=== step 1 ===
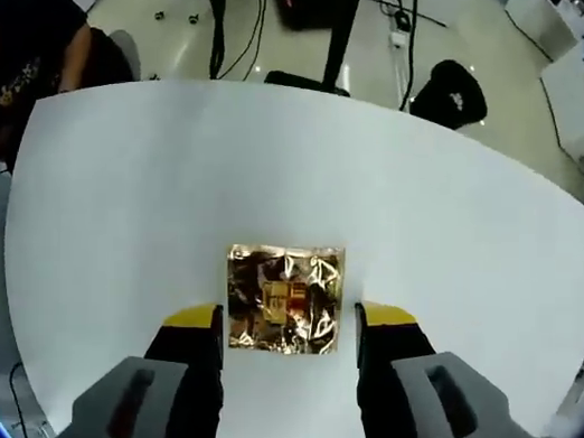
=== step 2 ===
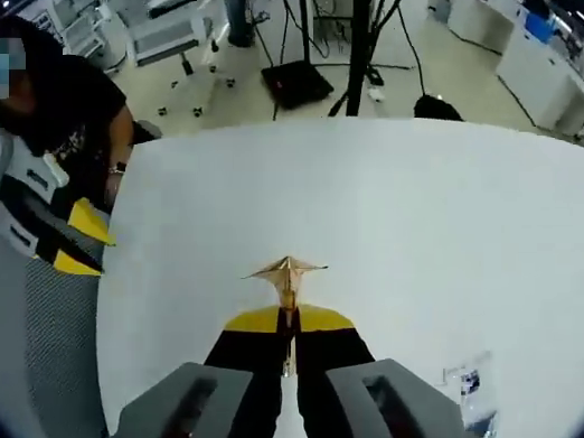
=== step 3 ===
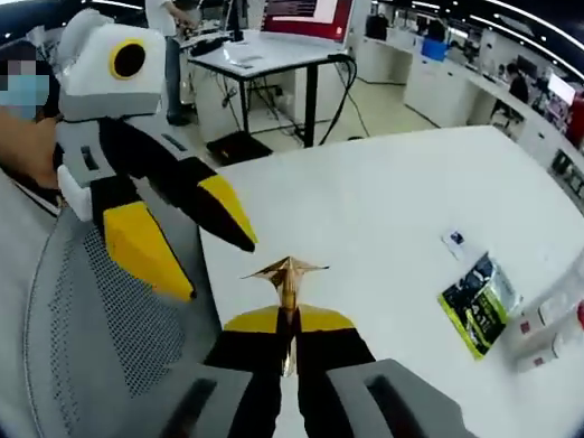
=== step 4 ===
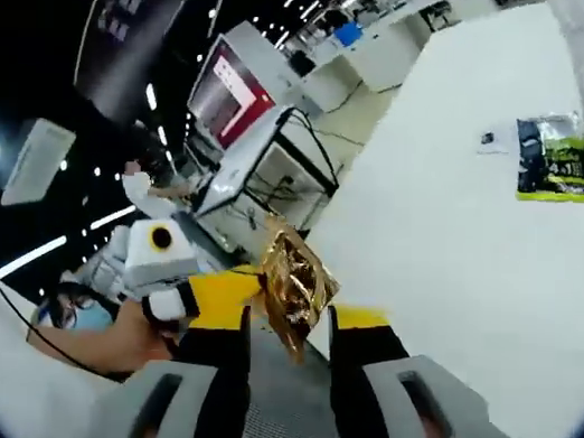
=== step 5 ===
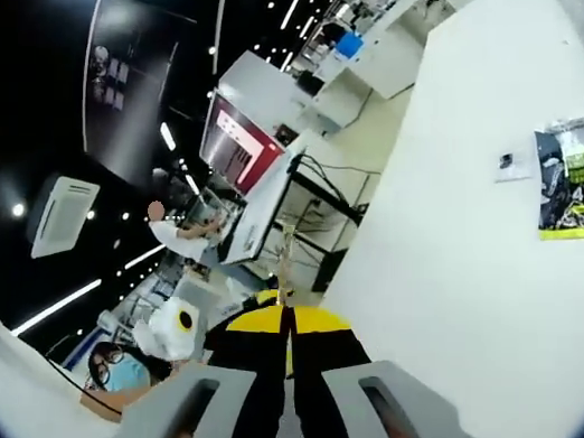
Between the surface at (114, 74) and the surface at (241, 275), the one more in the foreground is the surface at (114, 74).
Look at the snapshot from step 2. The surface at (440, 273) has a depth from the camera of 0.18 m.
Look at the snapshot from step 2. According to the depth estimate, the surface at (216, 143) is 0.25 m from the camera.
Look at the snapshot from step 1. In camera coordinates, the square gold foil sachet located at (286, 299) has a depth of 0.12 m.
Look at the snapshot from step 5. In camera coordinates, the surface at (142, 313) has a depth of 4.44 m.
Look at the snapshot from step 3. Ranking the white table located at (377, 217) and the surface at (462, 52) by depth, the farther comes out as the surface at (462, 52).
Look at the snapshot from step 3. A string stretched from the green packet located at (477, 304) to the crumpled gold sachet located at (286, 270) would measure 0.31 m.
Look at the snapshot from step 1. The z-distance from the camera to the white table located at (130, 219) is 0.13 m.
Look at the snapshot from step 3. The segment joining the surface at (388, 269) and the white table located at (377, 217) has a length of 0.09 m.
